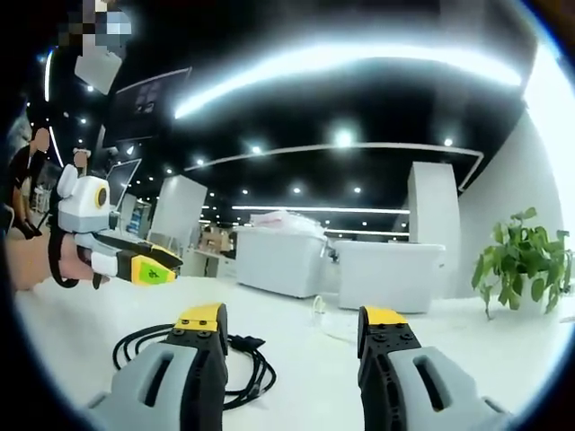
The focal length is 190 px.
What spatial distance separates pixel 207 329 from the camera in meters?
0.070

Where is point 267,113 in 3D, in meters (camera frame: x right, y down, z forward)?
(-0.475, -1.602, 2.653)

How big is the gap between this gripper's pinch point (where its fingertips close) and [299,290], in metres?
0.640

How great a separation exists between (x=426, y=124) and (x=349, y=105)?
118.5cm

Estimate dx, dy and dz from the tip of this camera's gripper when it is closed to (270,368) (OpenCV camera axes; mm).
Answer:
(-45, 138, 54)

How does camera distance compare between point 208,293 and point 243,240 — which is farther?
point 243,240

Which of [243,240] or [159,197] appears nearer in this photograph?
[243,240]

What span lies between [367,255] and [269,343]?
0.438 m

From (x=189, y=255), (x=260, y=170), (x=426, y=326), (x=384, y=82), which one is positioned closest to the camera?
(x=426, y=326)

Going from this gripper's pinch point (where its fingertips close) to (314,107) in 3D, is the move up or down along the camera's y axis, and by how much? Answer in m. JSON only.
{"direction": "up", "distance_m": 1.616}

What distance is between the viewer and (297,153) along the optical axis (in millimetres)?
3595

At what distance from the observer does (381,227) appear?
16.789 feet

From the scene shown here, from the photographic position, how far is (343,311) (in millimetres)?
565

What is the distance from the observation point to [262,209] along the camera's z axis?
5.459 metres

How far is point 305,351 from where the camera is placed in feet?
0.834

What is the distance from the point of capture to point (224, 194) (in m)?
5.771

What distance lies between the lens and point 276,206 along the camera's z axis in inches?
214.82

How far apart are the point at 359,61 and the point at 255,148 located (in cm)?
244.8

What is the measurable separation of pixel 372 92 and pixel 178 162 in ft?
15.586

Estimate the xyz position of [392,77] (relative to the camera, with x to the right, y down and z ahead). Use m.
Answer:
(1.125, -1.647, 1.612)

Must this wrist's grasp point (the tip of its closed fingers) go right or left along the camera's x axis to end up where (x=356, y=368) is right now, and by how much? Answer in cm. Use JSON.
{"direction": "right", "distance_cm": 7.2}

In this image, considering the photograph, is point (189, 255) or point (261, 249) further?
point (189, 255)

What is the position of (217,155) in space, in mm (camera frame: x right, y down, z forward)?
(-1803, -1359, 3895)

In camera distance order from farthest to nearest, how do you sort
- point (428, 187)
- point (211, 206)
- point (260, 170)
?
1. point (211, 206)
2. point (260, 170)
3. point (428, 187)

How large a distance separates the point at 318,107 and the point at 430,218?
2.275m

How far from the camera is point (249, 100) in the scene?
2395mm

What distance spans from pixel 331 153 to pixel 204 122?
8.042 ft
